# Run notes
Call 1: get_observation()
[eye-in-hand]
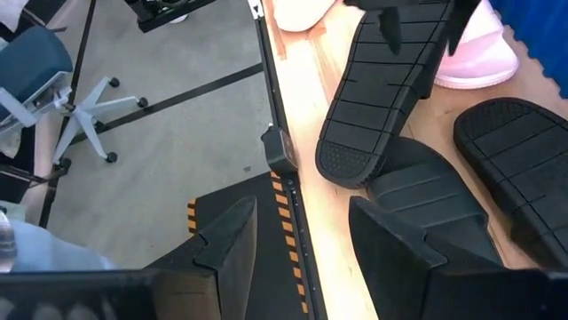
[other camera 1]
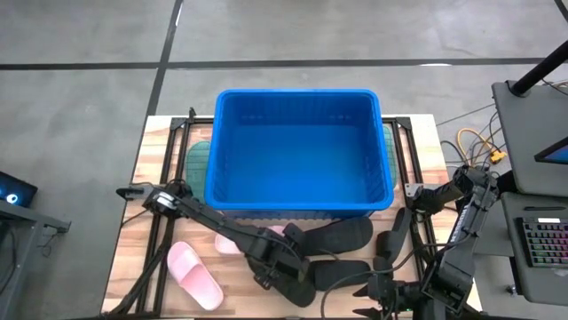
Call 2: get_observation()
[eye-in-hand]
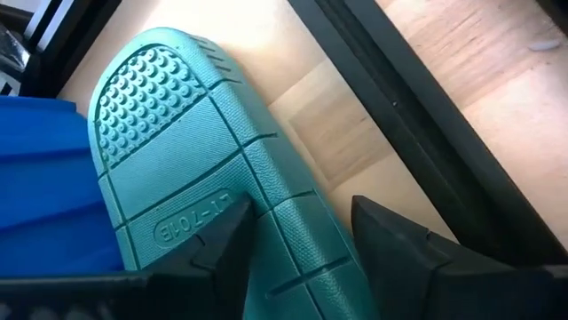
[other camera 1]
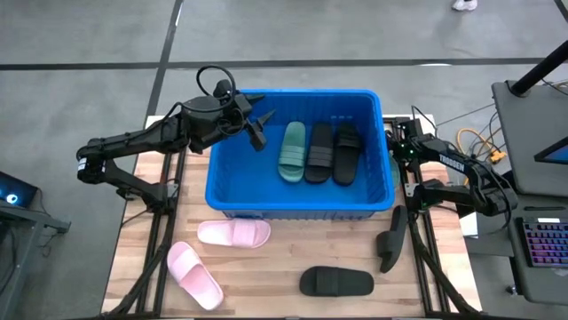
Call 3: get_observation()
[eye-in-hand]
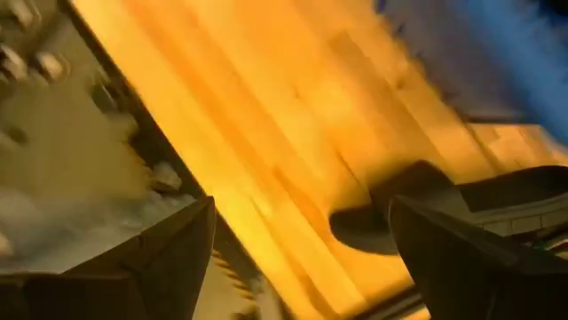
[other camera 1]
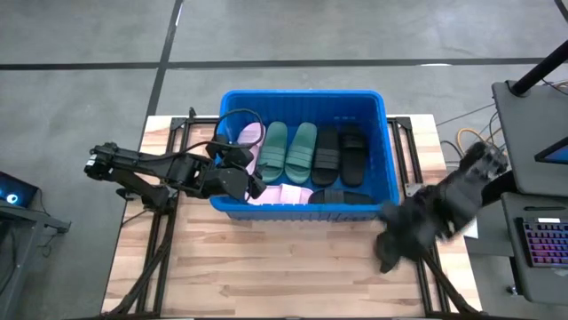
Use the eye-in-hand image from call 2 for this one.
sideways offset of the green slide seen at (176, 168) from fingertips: Left: 52 mm
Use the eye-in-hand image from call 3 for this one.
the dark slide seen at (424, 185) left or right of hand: Right
